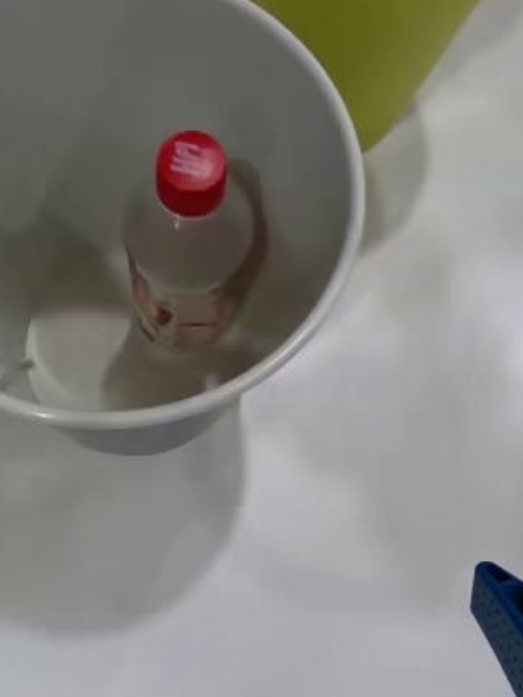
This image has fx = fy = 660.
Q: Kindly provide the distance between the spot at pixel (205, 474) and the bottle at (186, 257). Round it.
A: Around 0.19m.
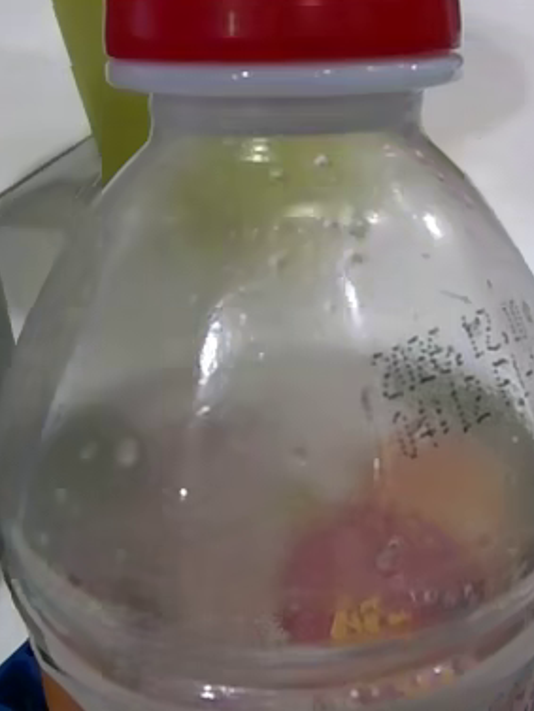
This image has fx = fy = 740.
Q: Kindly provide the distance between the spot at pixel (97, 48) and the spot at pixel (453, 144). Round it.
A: Around 0.24m.
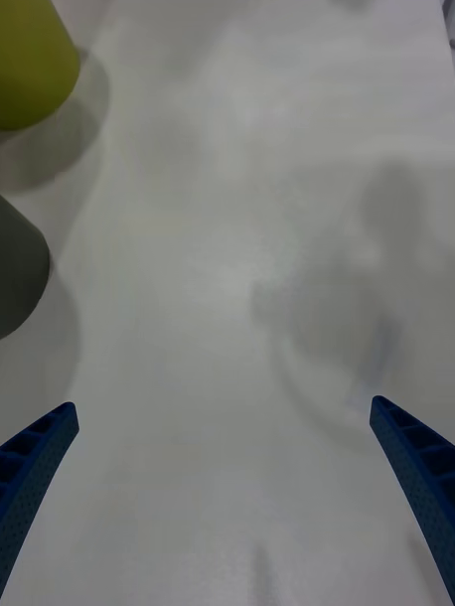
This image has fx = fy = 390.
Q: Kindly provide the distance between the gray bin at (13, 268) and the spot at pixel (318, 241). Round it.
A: Around 0.29m.
